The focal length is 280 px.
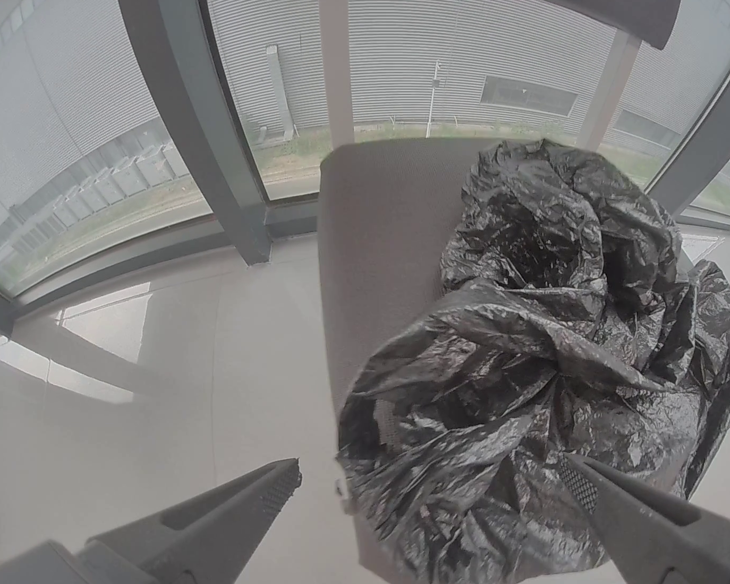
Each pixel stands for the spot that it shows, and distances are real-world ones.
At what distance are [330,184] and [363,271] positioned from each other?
105mm

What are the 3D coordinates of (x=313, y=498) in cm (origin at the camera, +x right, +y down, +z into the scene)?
(-11.8, 39.8, 45.6)

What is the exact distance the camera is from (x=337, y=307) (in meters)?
0.170

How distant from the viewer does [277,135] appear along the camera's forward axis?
24.90 inches

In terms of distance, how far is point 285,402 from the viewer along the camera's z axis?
562 millimetres

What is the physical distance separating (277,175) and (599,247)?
0.768 meters

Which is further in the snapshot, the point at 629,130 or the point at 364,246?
the point at 629,130

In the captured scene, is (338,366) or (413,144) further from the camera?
(413,144)

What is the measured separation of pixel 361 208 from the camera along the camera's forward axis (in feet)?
0.677

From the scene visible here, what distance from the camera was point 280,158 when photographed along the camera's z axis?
2.253ft

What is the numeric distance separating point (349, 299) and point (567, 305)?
0.120 metres

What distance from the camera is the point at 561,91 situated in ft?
1.699

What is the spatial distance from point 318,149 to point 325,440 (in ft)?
2.233

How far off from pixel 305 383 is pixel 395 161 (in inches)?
19.26

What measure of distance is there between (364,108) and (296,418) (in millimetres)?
705

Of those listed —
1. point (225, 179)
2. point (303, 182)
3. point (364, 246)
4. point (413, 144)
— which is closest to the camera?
point (364, 246)

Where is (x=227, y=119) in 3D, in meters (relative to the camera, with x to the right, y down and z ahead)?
(-0.295, -0.358, 0.513)

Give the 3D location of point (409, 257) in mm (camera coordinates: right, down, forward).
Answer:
(28, -22, 177)

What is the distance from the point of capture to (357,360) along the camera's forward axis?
149 millimetres

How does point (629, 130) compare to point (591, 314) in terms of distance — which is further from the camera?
point (629, 130)

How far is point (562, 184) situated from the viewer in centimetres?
13.4

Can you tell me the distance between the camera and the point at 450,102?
0.578 metres

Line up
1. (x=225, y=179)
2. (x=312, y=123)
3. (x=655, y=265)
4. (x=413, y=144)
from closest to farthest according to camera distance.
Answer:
(x=655, y=265) < (x=413, y=144) < (x=225, y=179) < (x=312, y=123)
